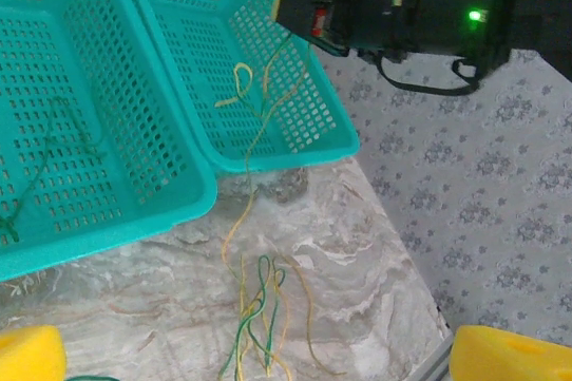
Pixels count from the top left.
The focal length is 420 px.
Query: For the next grasp on the teal basket @ 38,76, shift left or shift right?
Result: Left
Query: What forward distance along the approach axis separates the fingertips from the teal basket @ 38,76?
Result: 383 millimeters
